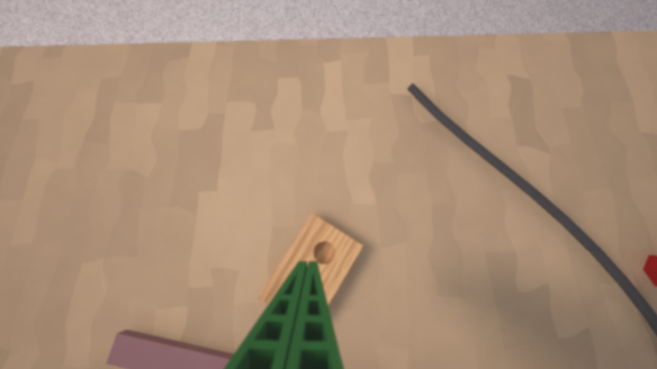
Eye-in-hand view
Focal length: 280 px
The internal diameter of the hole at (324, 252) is 0.014 m.
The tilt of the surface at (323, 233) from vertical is 90 degrees.
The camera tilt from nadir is 12 degrees.
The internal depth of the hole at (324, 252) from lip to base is 0.006 m.
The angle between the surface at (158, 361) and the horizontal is 0 degrees.
